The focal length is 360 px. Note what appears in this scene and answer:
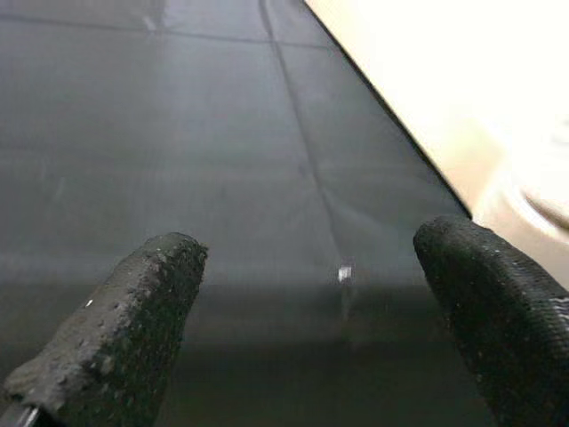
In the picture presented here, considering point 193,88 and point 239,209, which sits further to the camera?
point 193,88

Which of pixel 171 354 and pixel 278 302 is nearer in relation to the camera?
pixel 171 354

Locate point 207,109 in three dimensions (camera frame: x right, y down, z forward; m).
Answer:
(-0.060, -0.078, 0.273)

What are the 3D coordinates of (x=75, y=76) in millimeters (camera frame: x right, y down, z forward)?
(-169, -109, 286)

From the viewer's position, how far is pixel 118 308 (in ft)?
0.202

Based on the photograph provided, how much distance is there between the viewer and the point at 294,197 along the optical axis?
20.9 cm

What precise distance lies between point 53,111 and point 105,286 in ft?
0.754

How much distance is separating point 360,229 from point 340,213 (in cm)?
1.5

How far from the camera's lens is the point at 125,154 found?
219 millimetres

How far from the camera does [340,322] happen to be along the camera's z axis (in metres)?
0.163

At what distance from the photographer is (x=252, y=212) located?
19.5 centimetres

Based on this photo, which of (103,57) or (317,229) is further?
(103,57)

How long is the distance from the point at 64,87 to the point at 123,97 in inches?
1.78

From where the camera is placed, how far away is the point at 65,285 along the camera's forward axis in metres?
0.152

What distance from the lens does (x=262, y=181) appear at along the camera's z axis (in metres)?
0.216

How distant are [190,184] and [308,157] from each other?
8.1cm

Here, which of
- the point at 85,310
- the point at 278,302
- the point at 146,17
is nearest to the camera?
the point at 85,310

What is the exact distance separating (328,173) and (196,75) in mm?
169

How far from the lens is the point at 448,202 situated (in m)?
0.233

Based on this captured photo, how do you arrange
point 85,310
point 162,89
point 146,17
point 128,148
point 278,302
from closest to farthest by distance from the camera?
point 85,310 < point 278,302 < point 128,148 < point 162,89 < point 146,17

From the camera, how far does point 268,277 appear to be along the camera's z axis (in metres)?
0.166

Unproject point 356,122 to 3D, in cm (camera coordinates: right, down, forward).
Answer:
(5.6, -7.3, 28.9)

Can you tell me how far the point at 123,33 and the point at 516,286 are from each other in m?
0.421
